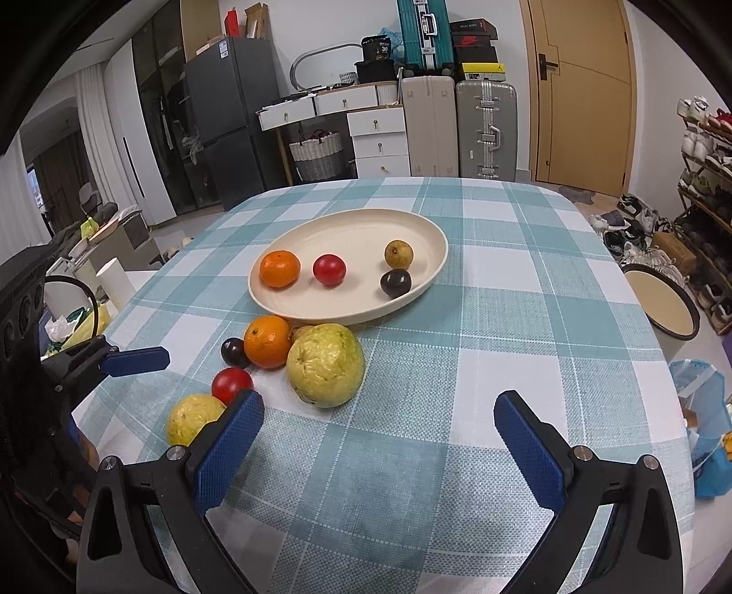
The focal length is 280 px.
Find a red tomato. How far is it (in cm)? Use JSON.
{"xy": [329, 269], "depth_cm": 26.3}
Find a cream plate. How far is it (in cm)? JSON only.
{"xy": [359, 236], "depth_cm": 34.7}
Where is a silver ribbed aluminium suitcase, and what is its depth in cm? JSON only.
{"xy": [486, 103], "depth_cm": 149.0}
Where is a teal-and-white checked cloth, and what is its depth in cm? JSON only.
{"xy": [400, 490], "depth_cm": 13.7}
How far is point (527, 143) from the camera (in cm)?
222.2
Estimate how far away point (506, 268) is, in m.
0.274
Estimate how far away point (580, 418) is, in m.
0.145
